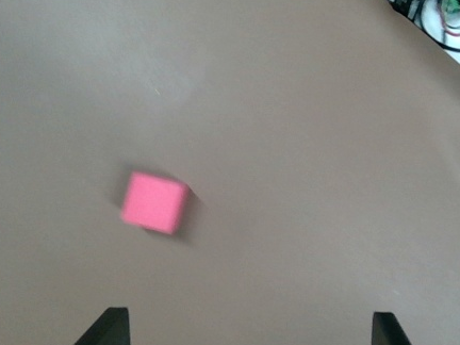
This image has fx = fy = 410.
how wide the pink cube is?

About 6.8 centimetres.

What's the z-distance of the pink cube from the camera?

About 49.9 centimetres.

